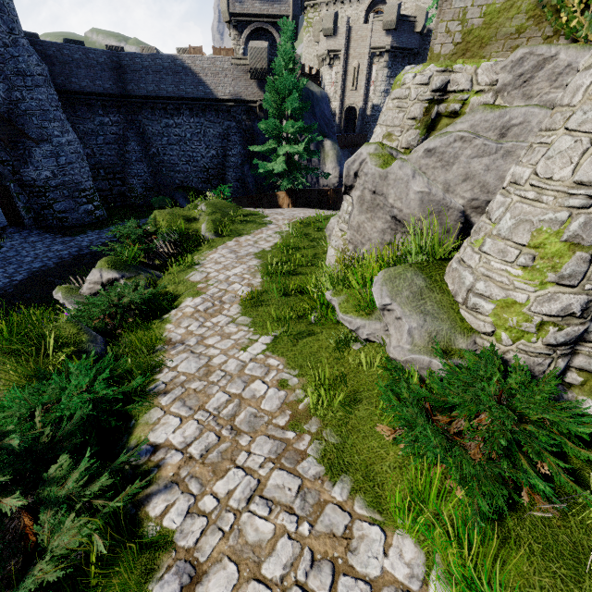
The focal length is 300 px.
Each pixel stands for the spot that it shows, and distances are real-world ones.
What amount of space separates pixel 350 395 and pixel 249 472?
5.78 ft

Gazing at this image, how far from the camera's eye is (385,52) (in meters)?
32.0

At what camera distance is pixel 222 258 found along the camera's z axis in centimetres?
977

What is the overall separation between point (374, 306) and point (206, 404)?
3.12 m

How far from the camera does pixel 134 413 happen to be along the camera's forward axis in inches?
169

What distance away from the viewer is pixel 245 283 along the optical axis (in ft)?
26.9

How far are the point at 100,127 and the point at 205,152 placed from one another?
772cm

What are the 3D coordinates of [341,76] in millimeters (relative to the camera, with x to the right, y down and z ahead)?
(5395, -25884, 34875)

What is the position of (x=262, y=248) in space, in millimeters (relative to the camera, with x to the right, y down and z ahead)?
(-1240, -1749, 10867)

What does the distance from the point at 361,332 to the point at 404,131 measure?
4.75 meters

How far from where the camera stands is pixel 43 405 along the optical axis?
4070 mm

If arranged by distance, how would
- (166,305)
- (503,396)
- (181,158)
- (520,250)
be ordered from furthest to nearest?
(181,158), (166,305), (520,250), (503,396)

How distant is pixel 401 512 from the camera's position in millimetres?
2811

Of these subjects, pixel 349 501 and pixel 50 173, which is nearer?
pixel 349 501

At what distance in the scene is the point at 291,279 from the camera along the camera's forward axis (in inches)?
334

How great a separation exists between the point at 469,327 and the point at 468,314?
0.21 metres

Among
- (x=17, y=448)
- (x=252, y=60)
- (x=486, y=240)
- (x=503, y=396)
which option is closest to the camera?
(x=17, y=448)

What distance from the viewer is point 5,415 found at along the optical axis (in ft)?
12.0

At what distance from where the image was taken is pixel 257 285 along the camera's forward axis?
26.7 feet

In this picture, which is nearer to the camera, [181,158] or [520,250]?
[520,250]

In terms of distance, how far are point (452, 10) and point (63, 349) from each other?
1023 cm

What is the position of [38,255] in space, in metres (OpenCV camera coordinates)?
(-13.42, -2.10, 15.42)

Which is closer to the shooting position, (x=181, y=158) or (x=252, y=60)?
(x=252, y=60)
